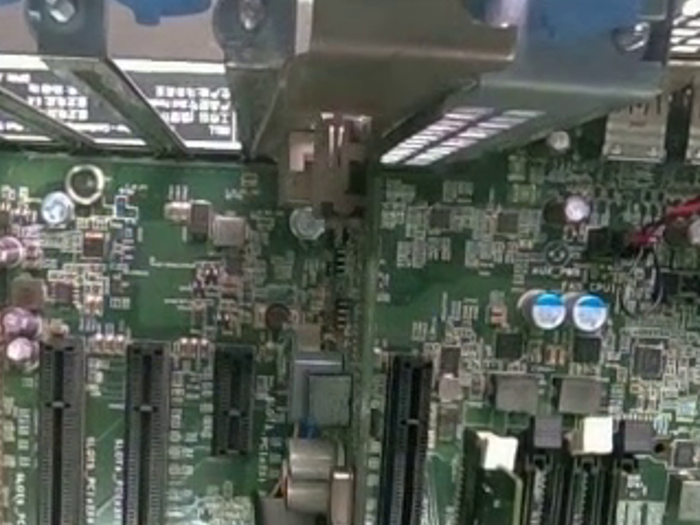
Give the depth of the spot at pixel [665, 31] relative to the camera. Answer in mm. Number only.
100
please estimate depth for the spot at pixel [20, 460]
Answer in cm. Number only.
19.7
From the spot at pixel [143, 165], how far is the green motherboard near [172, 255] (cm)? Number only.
2.2
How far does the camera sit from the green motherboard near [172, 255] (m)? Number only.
0.201
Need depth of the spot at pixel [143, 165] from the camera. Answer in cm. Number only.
20.0
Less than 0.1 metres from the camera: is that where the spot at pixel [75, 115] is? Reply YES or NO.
NO.
